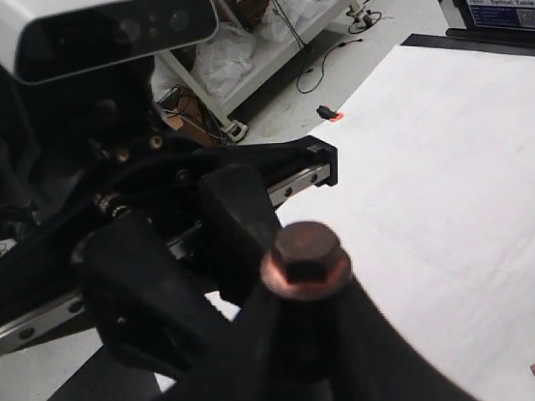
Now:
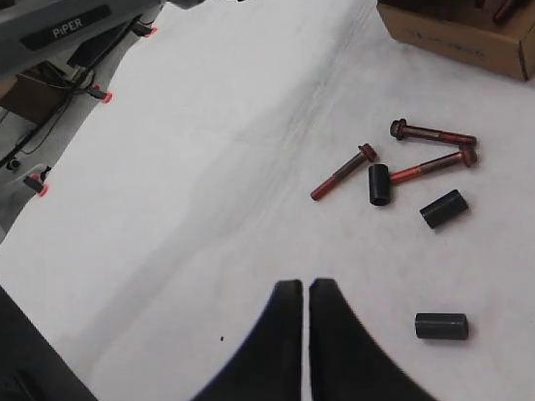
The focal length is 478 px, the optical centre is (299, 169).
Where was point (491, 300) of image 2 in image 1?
out of view
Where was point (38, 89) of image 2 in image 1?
[196, 135]
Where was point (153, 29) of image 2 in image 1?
[339, 114]
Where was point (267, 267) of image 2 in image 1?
out of view
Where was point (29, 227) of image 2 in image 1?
hidden
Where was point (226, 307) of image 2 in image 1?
out of view
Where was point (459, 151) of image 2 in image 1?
out of view
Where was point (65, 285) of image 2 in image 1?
hidden
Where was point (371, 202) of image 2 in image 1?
out of view
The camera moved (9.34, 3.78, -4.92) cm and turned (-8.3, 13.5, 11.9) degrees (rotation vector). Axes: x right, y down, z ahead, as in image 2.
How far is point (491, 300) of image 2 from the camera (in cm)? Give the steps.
Same point in image 1: out of view, so can't triangulate
Depth by eye ≈ 33.7 cm
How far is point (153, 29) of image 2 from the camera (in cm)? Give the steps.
Same point in image 1: (339, 114)
Lens distortion: small
With the camera's turn undone = (339, 114) rotated by (8.3, -13.5, -11.9) degrees = (206, 46)
Parallax in x = 206 − 153 = 53 px
Pixels from centre = 206 − 299 = -93 px
Depth = (focal length × move right − pixels from centre × move ahead) ÷ parallax = (478 × 9.34 − (-93) × (-4.92)) ÷ 53 = (4464.52 − 457.56) ÷ 53 = 4006.96 ÷ 53 = 75.6 cm
